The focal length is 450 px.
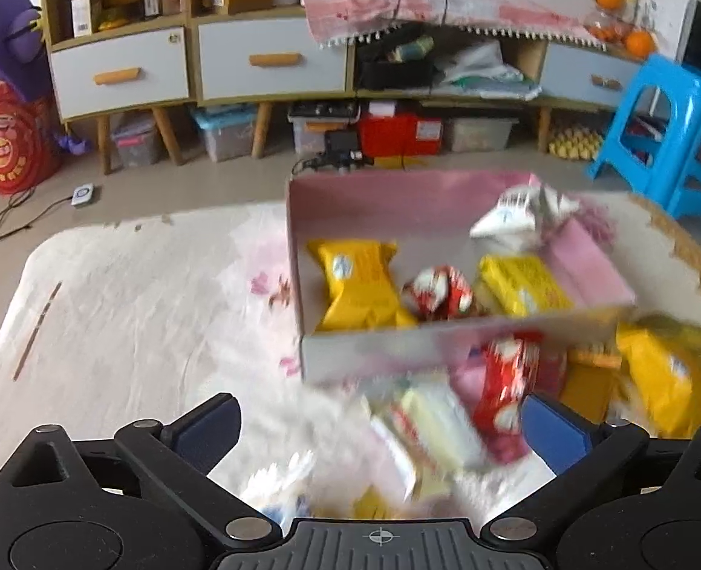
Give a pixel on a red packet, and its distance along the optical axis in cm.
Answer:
(506, 380), 26.6 cm

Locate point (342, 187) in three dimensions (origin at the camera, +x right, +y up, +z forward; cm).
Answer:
(-0.8, 9.0, 41.0)

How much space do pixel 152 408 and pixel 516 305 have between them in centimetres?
26.8

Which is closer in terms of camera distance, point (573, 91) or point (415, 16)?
point (415, 16)

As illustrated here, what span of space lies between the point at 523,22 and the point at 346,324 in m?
1.13

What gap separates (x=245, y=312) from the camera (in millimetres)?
339

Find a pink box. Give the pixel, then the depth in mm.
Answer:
(443,349), 280 mm

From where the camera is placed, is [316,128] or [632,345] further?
[316,128]

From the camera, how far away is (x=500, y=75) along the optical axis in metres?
1.09

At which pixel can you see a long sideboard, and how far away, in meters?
[262, 63], 0.977 meters

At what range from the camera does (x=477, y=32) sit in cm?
101.8

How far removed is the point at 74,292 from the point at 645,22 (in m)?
1.71

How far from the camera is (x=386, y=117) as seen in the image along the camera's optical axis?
114.3 centimetres

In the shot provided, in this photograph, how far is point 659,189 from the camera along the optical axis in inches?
37.40

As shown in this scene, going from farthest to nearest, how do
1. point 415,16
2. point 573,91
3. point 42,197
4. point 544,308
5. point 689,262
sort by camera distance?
1. point 573,91
2. point 42,197
3. point 415,16
4. point 689,262
5. point 544,308

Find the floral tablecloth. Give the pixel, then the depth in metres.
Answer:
(141, 304), 0.340 metres

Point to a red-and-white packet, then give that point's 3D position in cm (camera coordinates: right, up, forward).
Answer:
[440,292], at (6.2, -0.5, 30.9)

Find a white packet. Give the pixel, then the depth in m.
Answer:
(522,210), 0.362 m

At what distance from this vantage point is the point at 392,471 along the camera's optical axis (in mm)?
247

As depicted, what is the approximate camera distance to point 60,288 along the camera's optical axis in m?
0.35

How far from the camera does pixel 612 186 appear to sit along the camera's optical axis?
1206mm

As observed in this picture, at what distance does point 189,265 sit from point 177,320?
0.212 ft

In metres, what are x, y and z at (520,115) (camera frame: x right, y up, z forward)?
(0.503, 0.510, 1.220)
